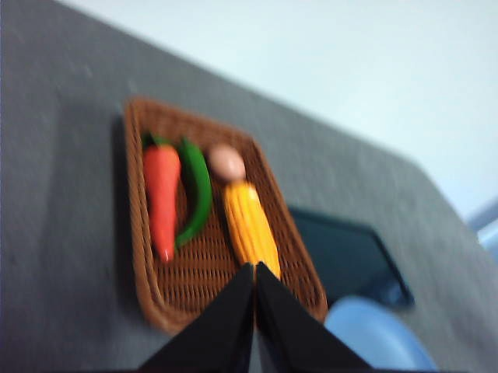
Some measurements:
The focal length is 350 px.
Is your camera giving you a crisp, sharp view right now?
No, the image looks soft and somewhat blurry.
What translation, sideways and vertical only, points the jaws at the brown wicker basket @ <156, 298>?
Move 2.9 inches to the left and 3.9 inches down.
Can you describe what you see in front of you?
I see a brown basket on a dark grey surface holding a red and a green pepper-like vegetable, a yellow corn cob and a small pinkish-brown potato-like item, with a dark tray and a blue round dish nearby.
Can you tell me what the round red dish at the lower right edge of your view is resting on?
That dish is blue, not red; it's on the grey surface.
